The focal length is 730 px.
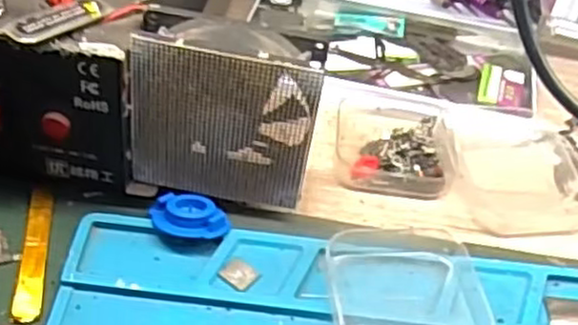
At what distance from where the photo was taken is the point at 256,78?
0.297 m

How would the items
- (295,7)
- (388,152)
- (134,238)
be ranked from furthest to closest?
(295,7) → (388,152) → (134,238)

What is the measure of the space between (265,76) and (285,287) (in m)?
0.092

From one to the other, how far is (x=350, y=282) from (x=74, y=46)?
153mm

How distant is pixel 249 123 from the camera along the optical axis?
12.42 inches

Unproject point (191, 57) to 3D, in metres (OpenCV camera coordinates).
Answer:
(-0.040, -0.042, 0.293)

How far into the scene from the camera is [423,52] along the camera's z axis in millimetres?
462

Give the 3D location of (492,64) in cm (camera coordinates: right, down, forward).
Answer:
(12.6, -6.1, 45.9)

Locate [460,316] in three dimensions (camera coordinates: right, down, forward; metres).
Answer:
(0.072, 0.065, 0.310)

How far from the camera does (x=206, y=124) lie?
318mm

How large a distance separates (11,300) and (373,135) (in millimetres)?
209

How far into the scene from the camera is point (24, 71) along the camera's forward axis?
29.5 centimetres

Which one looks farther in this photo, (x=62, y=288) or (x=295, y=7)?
(x=295, y=7)

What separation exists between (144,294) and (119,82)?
0.295ft

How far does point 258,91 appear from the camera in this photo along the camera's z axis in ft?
0.988

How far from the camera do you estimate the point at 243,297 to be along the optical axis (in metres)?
0.310

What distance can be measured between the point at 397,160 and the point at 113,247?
0.150 meters

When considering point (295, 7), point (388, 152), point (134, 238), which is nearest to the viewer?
point (134, 238)

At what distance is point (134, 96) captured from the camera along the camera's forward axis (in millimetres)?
310

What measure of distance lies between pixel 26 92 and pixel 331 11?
246mm

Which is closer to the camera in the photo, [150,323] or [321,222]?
[150,323]

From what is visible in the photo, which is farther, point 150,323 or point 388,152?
point 388,152

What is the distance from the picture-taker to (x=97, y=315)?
298mm
